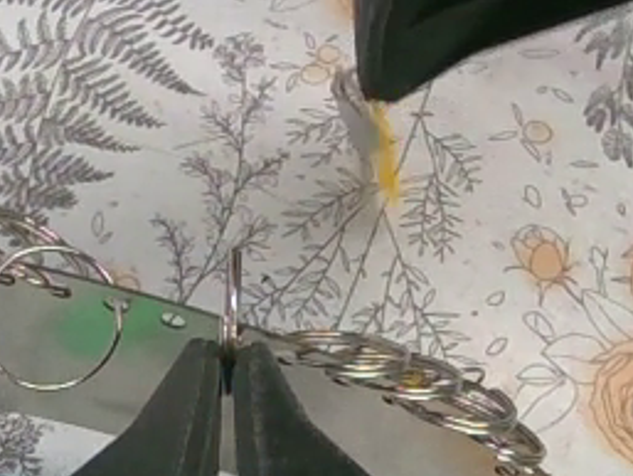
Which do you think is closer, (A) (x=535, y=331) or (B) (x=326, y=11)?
(A) (x=535, y=331)

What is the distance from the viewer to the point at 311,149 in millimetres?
313

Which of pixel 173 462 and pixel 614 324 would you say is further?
pixel 614 324

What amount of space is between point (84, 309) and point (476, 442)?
0.076 metres

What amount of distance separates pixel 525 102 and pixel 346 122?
6.1cm

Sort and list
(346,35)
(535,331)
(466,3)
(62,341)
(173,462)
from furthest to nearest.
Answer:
(346,35) → (535,331) → (466,3) → (62,341) → (173,462)

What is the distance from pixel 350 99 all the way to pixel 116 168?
0.079 m

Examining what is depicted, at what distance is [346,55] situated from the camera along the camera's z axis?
0.334m

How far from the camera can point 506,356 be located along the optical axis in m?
0.277

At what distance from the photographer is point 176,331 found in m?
0.159

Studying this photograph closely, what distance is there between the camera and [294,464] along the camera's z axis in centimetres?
9.6

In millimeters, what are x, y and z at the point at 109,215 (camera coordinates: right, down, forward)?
(-65, -7, 298)

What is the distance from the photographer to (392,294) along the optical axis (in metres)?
0.286

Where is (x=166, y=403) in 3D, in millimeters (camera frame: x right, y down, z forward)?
(-18, 20, 114)

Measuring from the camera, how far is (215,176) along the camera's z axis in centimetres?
30.6

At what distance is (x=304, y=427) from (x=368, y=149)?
209mm

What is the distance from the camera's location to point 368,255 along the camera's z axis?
293mm

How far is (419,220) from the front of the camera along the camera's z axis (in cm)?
30.0

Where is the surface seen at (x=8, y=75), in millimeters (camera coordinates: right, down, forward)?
(-107, -56, 326)

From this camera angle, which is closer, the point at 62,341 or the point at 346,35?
the point at 62,341

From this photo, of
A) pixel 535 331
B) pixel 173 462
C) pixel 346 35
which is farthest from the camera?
pixel 346 35

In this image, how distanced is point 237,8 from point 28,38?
0.076 metres
